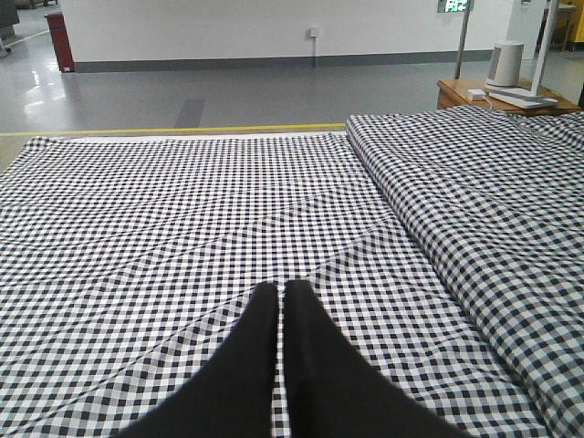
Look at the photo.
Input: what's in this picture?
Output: a black and white checkered cloth covers a wide flat surface, with dark gripper parts at the bottom and a room with a grey floor and a white wall behind.
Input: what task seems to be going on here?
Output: unclear, no object is being handled
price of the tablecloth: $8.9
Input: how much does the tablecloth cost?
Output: $8.9
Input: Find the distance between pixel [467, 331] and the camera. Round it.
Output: Depth: 27 inches.
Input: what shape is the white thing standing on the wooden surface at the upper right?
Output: it looks roughly like a cylinder.
